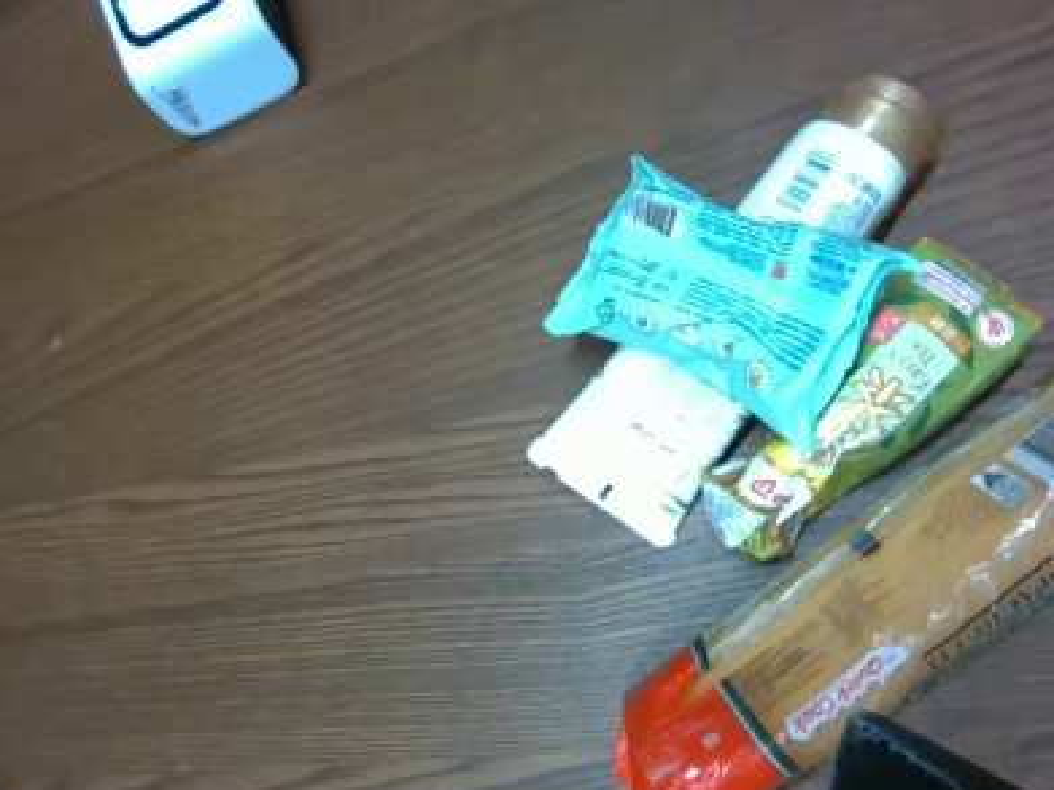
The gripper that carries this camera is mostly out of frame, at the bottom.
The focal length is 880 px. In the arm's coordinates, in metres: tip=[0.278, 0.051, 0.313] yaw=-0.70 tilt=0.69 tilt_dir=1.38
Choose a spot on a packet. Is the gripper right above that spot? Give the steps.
Packet: pixel (952, 332)
Spot straight below the gripper: (676, 624)
Gap right in the picture ≈ 0.108 m
Gap up in the picture ≈ 0.111 m
Picture right, in the arm's axes = (cos(yaw), sin(yaw)) = (cos(-0.70), sin(-0.70)) = (0.765, -0.644)
Picture up, in the arm's axes = (-sin(yaw), cos(yaw)) = (0.644, 0.765)
Move = gap right × picture right + gap up × picture up = 0.108 × (0.765, -0.644) + 0.111 × (0.644, 0.765) = (0.154, 0.015) m
Target = tip + move = (0.278, 0.051) + (0.154, 0.015) = (0.432, 0.066) m
Distance to move = √(0.154² + 0.015²) = 0.155 m
Lined up (within 0.02 m)? 0.155 ≥ 0.02, so no
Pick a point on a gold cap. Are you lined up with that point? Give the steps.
Gold cap: pixel (880, 103)
Spot straight below the gripper: (676, 624)
Gap right in the picture ≈ 0.092 m
Gap up in the picture ≈ 0.209 m
Picture right, in the arm's axes = (cos(yaw), sin(yaw)) = (cos(-0.70), sin(-0.70)) = (0.765, -0.644)
Picture up, in the arm's axes = (-sin(yaw), cos(yaw)) = (0.644, 0.765)
Move = gap right × picture right + gap up × picture up = 0.092 × (0.765, -0.644) + 0.209 × (0.644, 0.765) = (0.205, 0.101) m
Target = tip + move = (0.278, 0.051) + (0.205, 0.101) = (0.483, 0.152) m
Distance to move = √(0.205² + 0.101²) = 0.229 m
Lined up (within 0.02 m)? 0.229 ≥ 0.02, so no
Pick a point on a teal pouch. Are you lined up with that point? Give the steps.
Teal pouch: pixel (729, 292)
Spot straight below the gripper: (676, 624)
Gap right in the picture ≈ 0.031 m
Gap up in the picture ≈ 0.133 m
Picture right, in the arm's axes = (cos(yaw), sin(yaw)) = (cos(-0.70), sin(-0.70)) = (0.765, -0.644)
Picture up, in the arm's axes = (-sin(yaw), cos(yaw)) = (0.644, 0.765)
Move = gap right × picture right + gap up × picture up = 0.031 × (0.765, -0.644) + 0.133 × (0.644, 0.765) = (0.109, 0.082) m
Target = tip + move = (0.278, 0.051) + (0.109, 0.082) = (0.387, 0.133) m
Distance to move = √(0.109² + 0.082²) = 0.136 m
Lined up (within 0.02 m)? 0.136 ≥ 0.02, so no
